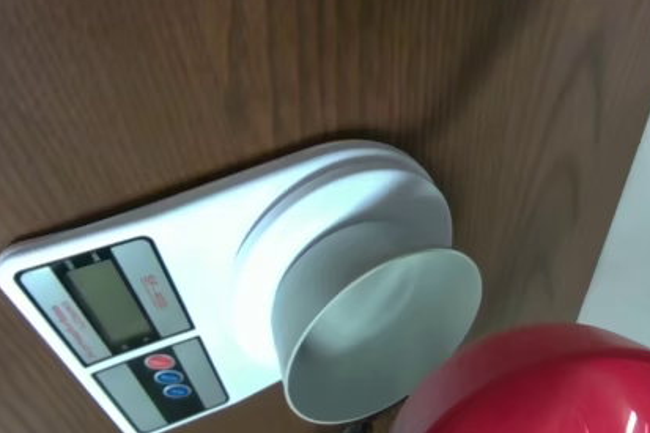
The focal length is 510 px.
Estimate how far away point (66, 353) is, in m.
0.245
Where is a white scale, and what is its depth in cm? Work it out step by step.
Location: (285, 276)
Opposite edges: (71, 369), (449, 246)
Size in the image = √((449 − 71)² + (369 − 246)²) = 398 px
Physical size ≈ 19.8 cm
Depth = focal length × physical size / size in the image = 510 × 19.8 / 398 = 25.4 cm
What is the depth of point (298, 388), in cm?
26.5
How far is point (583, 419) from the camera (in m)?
0.106
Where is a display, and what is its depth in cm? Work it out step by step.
Location: (96, 281)
Opposite edges: (89, 314), (129, 291)
Size in the image = √((129 − 89)² + (314 − 291)²) = 46 px
Physical size ≈ 2.1 cm
Depth = focal length × physical size / size in the image = 510 × 2.1 / 46 = 23.3 cm
